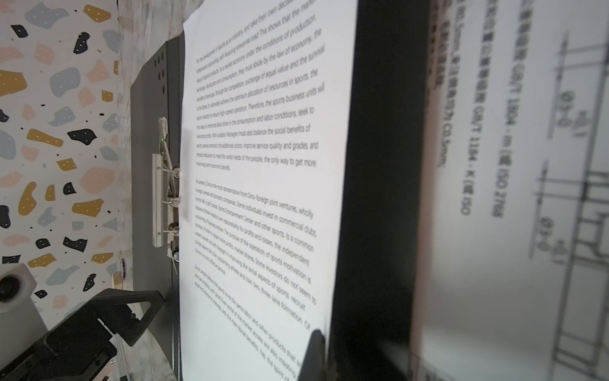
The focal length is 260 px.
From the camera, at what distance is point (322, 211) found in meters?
0.103

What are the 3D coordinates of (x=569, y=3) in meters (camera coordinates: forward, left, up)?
(0.049, -0.054, 0.035)

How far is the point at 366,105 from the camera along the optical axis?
0.086 metres

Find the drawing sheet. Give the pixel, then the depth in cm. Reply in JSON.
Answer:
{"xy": [566, 163], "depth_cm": 5.0}

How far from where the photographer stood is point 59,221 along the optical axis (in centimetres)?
61.8

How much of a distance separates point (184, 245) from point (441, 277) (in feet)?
0.717

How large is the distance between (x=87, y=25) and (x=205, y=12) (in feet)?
1.755

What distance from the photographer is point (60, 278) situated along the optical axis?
64.8cm

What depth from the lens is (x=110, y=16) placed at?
0.568 meters

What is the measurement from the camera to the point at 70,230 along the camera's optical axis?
63.3 centimetres

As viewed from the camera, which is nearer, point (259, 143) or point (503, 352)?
point (503, 352)

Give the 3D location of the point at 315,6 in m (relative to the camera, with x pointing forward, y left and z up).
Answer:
(0.103, -0.005, 0.067)

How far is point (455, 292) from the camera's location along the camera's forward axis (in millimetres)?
67

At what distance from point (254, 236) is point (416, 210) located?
0.092 metres

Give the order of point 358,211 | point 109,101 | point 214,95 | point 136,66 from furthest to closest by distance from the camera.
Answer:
point 109,101 > point 136,66 > point 214,95 > point 358,211

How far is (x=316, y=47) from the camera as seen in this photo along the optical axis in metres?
0.103

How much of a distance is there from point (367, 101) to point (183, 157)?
7.52 inches

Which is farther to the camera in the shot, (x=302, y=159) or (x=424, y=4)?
(x=302, y=159)
